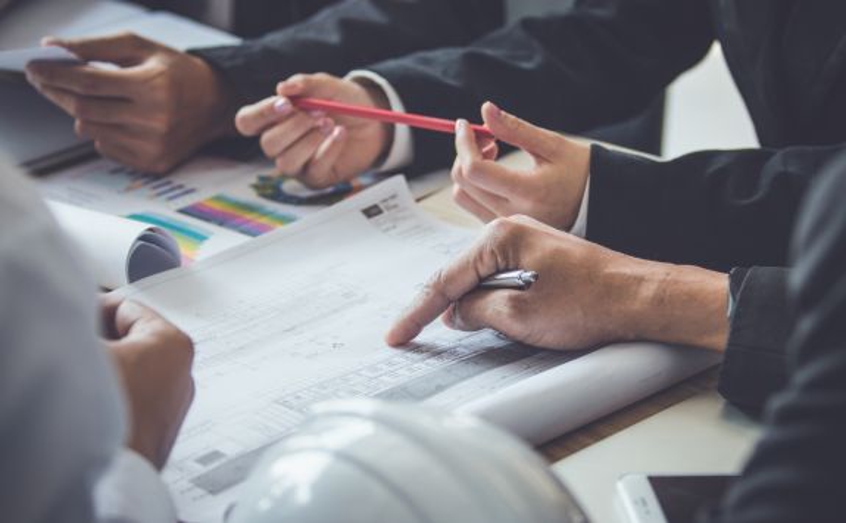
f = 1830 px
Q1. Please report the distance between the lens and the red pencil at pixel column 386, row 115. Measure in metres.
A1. 1.33m

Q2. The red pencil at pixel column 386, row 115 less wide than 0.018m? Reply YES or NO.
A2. YES

